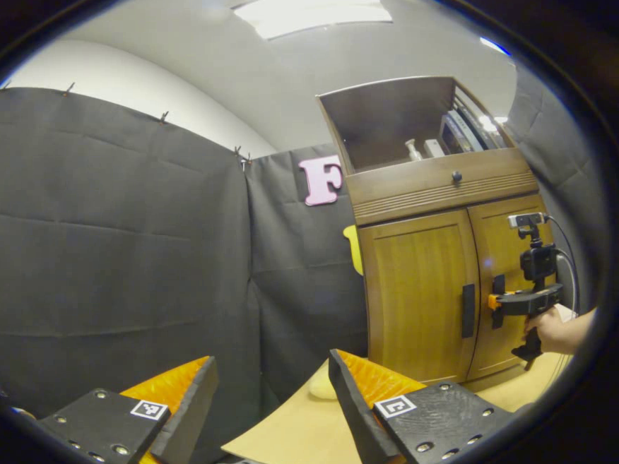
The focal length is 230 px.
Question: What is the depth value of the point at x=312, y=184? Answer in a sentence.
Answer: The distance between the camera and the point at x=312, y=184 comes out to 911 mm.

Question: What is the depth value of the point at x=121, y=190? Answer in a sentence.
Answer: The distance between the camera and the point at x=121, y=190 comes out to 467 mm.

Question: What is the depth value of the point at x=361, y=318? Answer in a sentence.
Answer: The distance between the camera and the point at x=361, y=318 comes out to 779 mm.

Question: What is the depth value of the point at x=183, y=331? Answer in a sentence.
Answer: The distance between the camera and the point at x=183, y=331 comes out to 561 mm.

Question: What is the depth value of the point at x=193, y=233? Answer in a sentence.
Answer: The distance between the camera and the point at x=193, y=233 comes out to 698 mm.

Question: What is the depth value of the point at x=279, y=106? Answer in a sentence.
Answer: The distance between the camera and the point at x=279, y=106 comes out to 890 mm.

